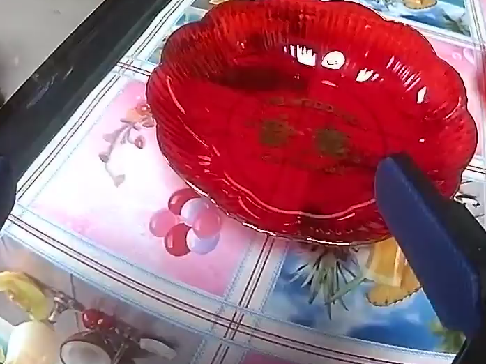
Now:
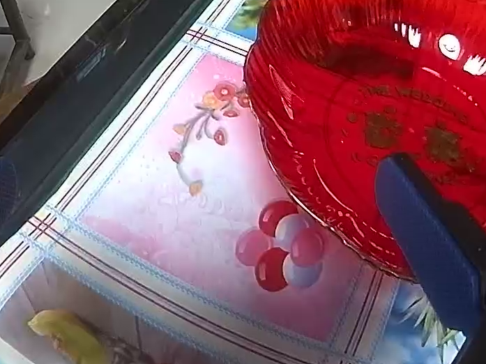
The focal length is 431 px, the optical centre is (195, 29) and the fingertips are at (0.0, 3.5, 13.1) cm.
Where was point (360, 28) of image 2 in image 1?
[260, 52]
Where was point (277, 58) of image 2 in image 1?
[182, 80]
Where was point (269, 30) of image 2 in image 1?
[174, 59]
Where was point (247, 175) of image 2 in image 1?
[159, 170]
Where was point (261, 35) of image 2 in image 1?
[165, 64]
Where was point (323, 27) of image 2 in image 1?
[225, 54]
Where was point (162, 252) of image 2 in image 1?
[92, 228]
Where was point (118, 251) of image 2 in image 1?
[60, 228]
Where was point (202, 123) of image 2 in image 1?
[125, 133]
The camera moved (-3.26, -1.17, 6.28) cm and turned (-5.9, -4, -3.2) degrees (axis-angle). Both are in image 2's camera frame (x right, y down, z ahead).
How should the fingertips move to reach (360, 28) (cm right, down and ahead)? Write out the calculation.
Match in image 1: (260, 52)
Lens distortion: too large to triangulate
Depth by eye ≈ 25.5 cm
Right of the camera ≈ 10.3 cm
Down from the camera ≈ -0.1 cm
Offset = (right, down, depth) - fingertips = (10.3, -0.1, 25.5) - (0.0, 3.5, 13.1) = (10.3, -3.6, 12.4) cm
Between the fingers? no
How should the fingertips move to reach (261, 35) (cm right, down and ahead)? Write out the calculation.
Match in image 1: (165, 64)
Lens distortion: small
Without the rotation = (165, 64) rotated by (5.9, 4, 3.2) degrees = (195, 19)
Shift in x = 195 - 261 = -66 px
Pixels from centre = 195 - 195 = 0 px
Depth = (focal length × move right - pixels from centre × move ahead) / shift = (431 × (-3.26) - 0 × 6.28) / (-66) = (-1405.06 - 0) / (-66) = -1405.06 / (-66) = 21.3 cm
Right of the camera = (x - centre x) × depth / focal length = (261 - 195) × 21.3 / 431 = 3.3 cm
Down from the camera = (y - centre y) × depth / focal length = (35 - 29) × 21.3 / 431 = 0.3 cm
Offset = (right, down, depth) - fingertips = (3.3, 0.3, 21.3) - (0.0, 3.5, 13.1) = (3.3, -3.2, 8.2) cm
Between the fingers? no
